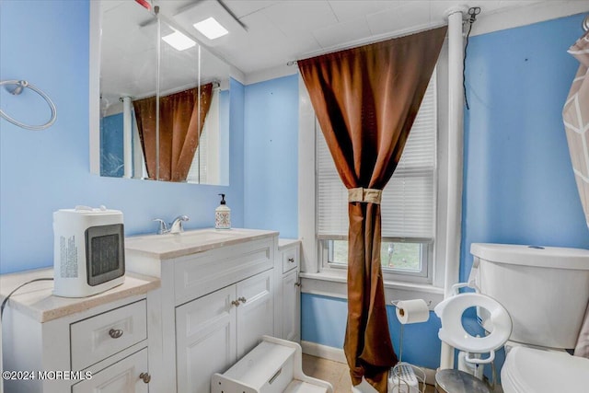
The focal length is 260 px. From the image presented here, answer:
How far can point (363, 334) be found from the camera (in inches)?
62.3

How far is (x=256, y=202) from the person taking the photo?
7.06ft

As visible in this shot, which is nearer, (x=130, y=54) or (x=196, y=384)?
(x=196, y=384)

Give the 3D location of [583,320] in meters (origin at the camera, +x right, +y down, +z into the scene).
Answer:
(1.28, 0.55, 1.14)

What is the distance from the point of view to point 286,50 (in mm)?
1847

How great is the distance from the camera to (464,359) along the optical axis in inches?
53.0

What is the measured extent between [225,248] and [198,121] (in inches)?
38.3

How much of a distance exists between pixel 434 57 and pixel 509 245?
1149 mm

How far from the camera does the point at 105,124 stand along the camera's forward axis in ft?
4.08

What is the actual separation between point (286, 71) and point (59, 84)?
1.41 m

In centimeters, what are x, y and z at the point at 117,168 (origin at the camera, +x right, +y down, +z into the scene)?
(-89, -14, 129)

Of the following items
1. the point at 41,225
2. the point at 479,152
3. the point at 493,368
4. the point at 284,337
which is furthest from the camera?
the point at 284,337

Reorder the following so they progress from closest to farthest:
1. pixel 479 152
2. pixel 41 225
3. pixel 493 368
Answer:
pixel 41 225
pixel 493 368
pixel 479 152

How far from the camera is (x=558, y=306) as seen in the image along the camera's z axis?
1.16 metres

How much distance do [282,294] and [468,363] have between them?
1.09 metres

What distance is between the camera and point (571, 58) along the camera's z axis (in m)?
1.32

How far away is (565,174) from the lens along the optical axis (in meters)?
1.33

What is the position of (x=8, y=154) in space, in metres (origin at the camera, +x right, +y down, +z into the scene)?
(-1.08, -0.16, 0.97)

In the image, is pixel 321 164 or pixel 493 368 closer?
pixel 493 368

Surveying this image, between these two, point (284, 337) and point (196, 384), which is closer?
point (196, 384)

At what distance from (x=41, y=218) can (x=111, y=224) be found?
469 millimetres

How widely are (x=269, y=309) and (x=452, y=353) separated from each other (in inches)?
42.4

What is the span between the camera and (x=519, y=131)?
4.64 ft
